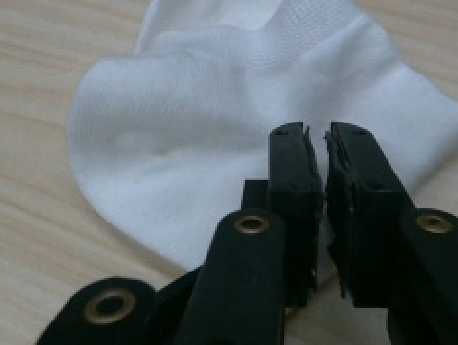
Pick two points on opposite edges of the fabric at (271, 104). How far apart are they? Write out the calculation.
True size ~ 8.0 cm
Edges: (140, 242), (361, 11)
Size in the image = sqrt((361 - 140)**2 + (242 - 11)**2) = 320 px
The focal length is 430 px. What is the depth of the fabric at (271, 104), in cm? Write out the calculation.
Depth = focal length * true size / size in the image = 430 * 8.0 / 320 = 10.8 cm
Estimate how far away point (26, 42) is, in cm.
15.5
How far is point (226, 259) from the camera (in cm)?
6.1
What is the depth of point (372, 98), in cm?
11.1
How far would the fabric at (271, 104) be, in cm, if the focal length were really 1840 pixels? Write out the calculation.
Depth = focal length * true size / size in the image = 1840 * 8.0 / 320 = 46.0 cm
